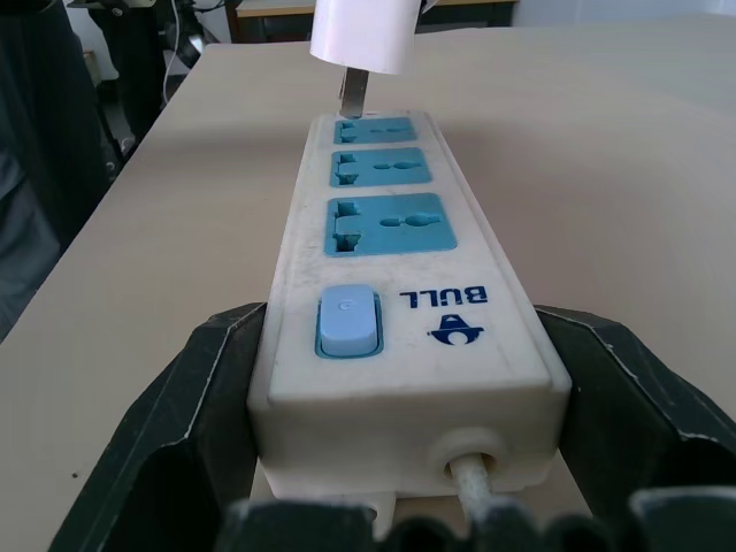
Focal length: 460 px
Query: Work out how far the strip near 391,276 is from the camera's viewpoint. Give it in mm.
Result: 97 mm
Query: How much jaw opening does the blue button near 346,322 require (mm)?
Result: 12 mm
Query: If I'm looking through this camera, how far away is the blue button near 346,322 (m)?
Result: 0.081 m
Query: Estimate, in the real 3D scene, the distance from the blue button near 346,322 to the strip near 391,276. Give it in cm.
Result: 2.0 cm
